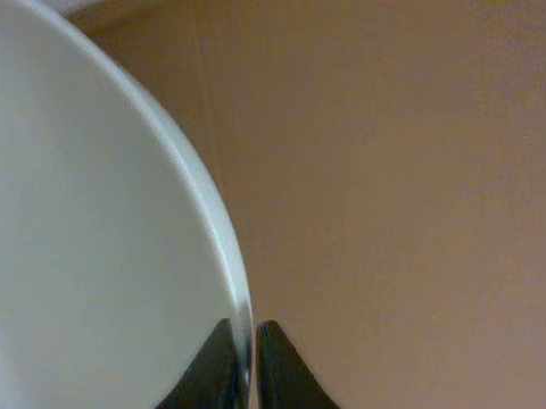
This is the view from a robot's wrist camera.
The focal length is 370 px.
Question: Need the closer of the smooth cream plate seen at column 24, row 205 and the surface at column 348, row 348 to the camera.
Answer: The smooth cream plate seen at column 24, row 205

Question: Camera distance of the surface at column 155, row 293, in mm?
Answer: 125 millimeters

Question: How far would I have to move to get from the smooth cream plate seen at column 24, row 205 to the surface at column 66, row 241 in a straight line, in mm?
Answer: 19 millimeters

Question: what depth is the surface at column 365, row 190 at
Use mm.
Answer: 320 millimeters

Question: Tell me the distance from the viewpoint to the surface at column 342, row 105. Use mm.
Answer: 319 millimeters

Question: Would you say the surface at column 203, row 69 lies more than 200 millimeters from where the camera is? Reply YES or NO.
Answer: YES

